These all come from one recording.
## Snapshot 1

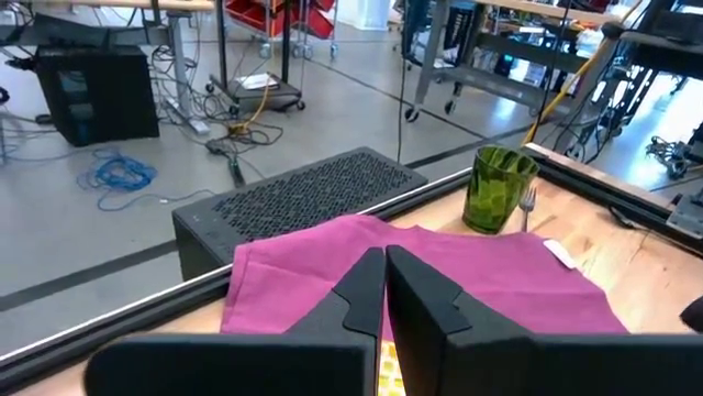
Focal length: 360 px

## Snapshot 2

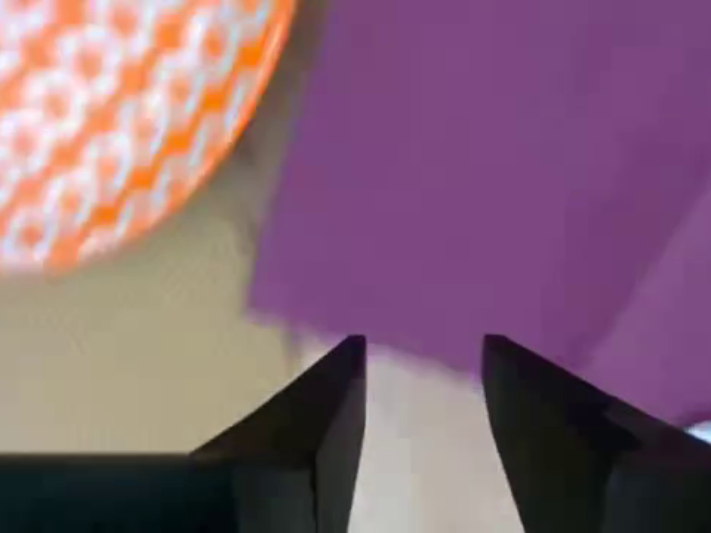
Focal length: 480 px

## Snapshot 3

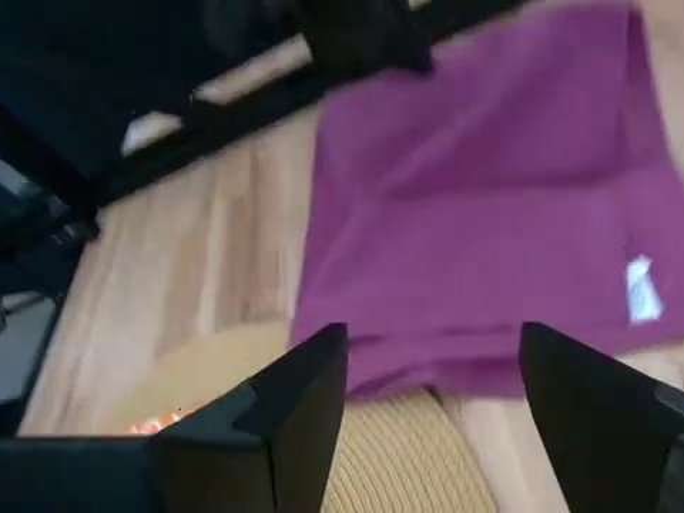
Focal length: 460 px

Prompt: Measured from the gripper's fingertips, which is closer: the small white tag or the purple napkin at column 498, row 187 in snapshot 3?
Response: the small white tag

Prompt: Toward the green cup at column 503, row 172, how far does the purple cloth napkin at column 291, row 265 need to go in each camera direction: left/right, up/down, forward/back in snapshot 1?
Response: right by 29 cm, up by 12 cm, forward by 8 cm

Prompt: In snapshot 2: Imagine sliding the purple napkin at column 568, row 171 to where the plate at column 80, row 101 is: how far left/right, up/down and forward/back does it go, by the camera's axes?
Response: left by 15 cm, up by 2 cm, forward by 0 cm

